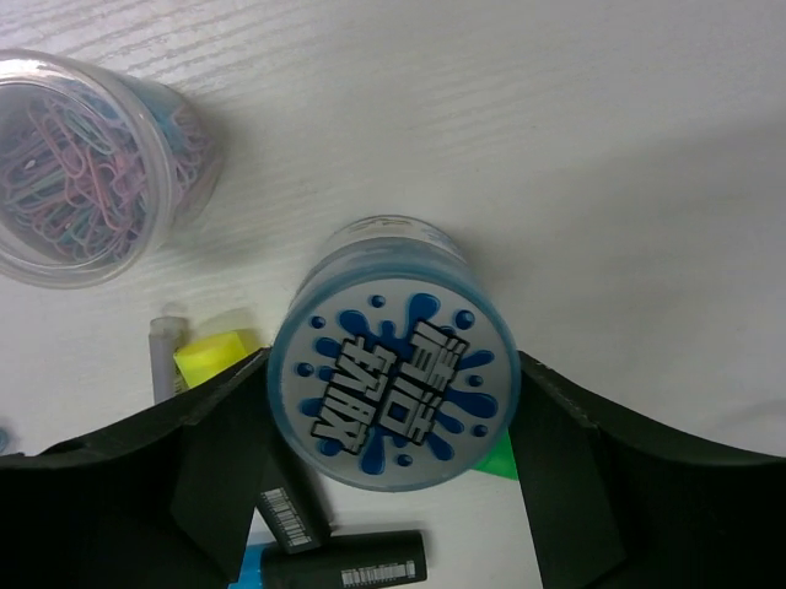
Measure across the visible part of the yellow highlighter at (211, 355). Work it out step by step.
Actual size ≈ 2.6 cm
Endpoints: (180, 371), (243, 339)
Size in the image = √((243 − 180)² + (371 − 339)²) = 71 px
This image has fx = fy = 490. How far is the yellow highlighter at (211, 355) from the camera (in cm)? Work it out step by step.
Depth = focal length × actual size / size in the image = 490 × 2.6 / 71 = 17.9 cm
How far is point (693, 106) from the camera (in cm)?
16.6
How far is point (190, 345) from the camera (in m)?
0.184
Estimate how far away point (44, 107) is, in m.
0.116
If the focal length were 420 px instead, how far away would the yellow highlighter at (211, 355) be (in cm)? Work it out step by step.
Depth = focal length × actual size / size in the image = 420 × 2.6 / 71 = 15.4 cm
